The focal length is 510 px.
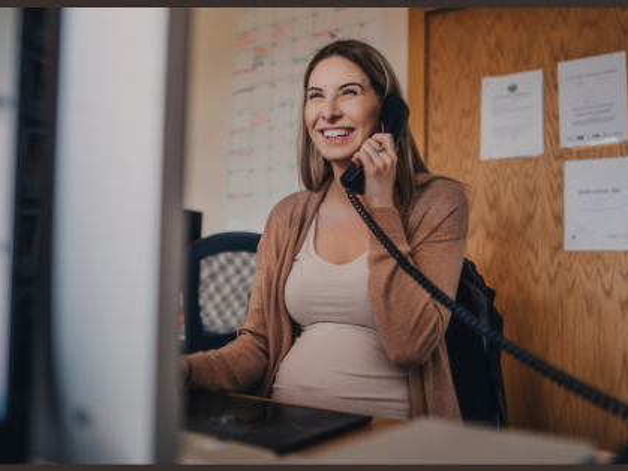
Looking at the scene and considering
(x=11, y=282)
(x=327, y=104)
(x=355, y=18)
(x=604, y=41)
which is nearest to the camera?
(x=11, y=282)

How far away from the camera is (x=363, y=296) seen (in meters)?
1.01

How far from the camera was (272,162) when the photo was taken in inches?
95.4

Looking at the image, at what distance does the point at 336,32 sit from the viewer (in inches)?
89.5

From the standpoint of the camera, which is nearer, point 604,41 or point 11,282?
point 11,282

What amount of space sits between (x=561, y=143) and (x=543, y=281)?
0.48 metres

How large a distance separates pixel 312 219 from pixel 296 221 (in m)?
0.04

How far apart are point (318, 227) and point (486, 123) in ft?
3.36

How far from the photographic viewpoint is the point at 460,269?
3.25 ft

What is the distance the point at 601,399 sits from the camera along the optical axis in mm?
631

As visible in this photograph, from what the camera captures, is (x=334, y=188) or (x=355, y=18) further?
(x=355, y=18)

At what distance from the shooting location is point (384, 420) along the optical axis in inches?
24.0

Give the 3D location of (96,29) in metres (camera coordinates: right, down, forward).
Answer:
(-0.13, -0.12, 0.29)

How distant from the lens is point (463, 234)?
105 cm

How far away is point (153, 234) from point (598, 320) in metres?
1.78

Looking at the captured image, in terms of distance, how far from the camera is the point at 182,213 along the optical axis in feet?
0.95

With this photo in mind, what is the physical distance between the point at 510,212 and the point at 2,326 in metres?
1.81

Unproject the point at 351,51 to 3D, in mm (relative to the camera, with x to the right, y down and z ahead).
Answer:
(92, -454, 1259)

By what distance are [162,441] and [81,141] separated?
18 cm

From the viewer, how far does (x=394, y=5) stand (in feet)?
6.95

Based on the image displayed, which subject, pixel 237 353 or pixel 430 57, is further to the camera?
pixel 430 57

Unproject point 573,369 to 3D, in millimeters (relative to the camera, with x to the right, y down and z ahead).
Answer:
(873, 452, 1741)

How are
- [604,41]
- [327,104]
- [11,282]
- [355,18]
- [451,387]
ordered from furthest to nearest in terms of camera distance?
[355,18], [604,41], [327,104], [451,387], [11,282]
